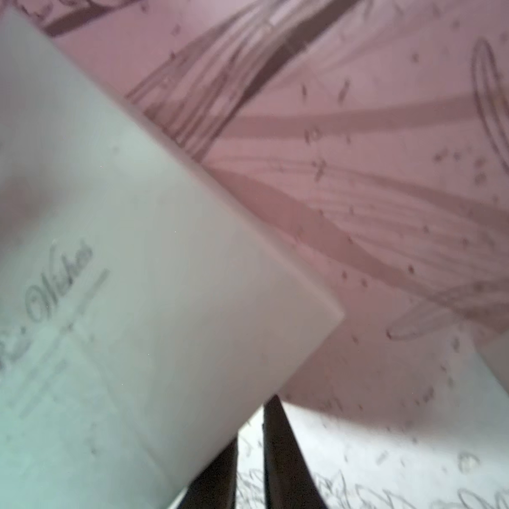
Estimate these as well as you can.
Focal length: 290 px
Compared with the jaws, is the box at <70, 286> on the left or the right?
left
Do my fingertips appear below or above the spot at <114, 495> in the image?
above
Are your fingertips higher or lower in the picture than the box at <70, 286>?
lower
